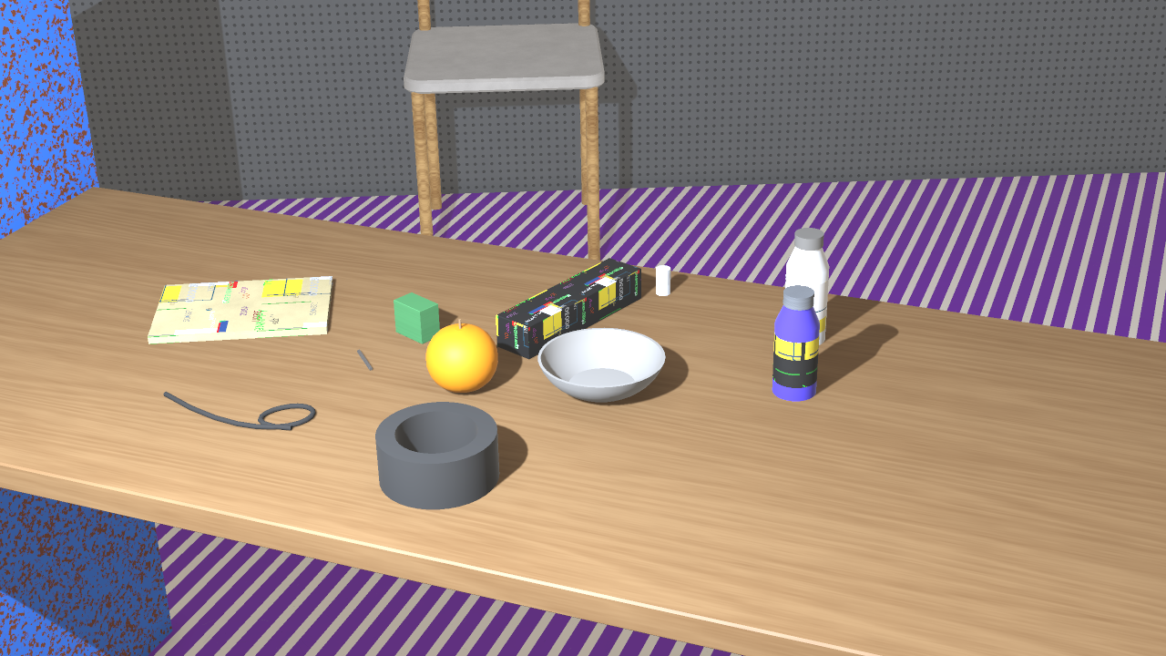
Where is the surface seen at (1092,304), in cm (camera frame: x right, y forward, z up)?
(110.5, 346.0, 5.0)

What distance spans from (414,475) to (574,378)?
27.2 cm

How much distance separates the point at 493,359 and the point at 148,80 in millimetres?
2608

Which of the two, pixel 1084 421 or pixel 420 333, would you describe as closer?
pixel 1084 421

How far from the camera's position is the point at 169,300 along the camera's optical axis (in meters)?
1.804

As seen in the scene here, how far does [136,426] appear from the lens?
1570 mm

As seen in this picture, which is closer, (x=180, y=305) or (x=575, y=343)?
(x=575, y=343)

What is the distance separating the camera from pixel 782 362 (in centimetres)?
157.9

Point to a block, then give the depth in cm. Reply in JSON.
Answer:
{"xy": [416, 317], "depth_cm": 170.6}

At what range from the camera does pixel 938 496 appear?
143.4cm

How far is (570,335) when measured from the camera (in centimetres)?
165.5

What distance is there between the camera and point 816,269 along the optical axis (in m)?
1.657

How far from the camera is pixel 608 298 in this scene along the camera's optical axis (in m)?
1.759

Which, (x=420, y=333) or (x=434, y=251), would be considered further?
(x=434, y=251)

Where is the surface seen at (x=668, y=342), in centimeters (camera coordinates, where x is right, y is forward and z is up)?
(9.1, 171.2, -1.5)

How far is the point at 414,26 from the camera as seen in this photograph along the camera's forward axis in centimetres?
389.5

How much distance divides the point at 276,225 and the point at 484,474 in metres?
0.700

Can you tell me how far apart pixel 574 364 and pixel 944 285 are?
6.827 ft

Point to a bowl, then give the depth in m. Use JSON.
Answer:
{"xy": [601, 363], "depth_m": 1.656}
